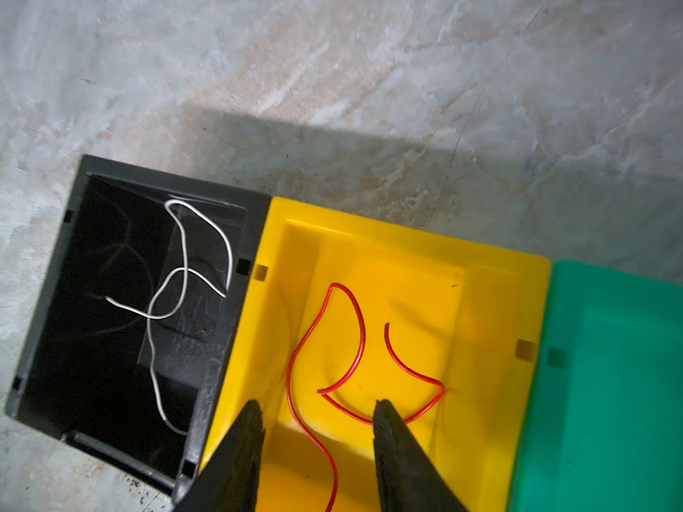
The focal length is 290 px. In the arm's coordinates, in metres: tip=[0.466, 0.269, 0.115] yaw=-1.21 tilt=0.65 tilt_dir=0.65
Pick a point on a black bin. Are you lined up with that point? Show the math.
Black bin: pixel (79, 264)
Spot straight below the gripper: (345, 355)
Offset right in the picture ~ -0.149 m
Offset up in the picture ~ 0.054 m
Picture right, in the arm's axes = (cos(yaw), sin(yaw)) = (cos(-1.21), sin(-1.21)) = (0.353, -0.936)
Picture up, in the arm's axes = (-sin(yaw), cos(yaw)) = (0.936, 0.353)
Move = offset right * picture right + offset up * picture up = -0.149 * (0.353, -0.936) + 0.054 * (0.936, 0.353) = (-0.002, 0.159) m
New position = tip + move = (0.466, 0.269) + (-0.002, 0.159) = (0.464, 0.428) m
Distance to move = sqrt((-0.002)**2 + 0.159**2) = 0.159 m
Lined up (within 0.02 m)? 0.159 >= 0.02, so no
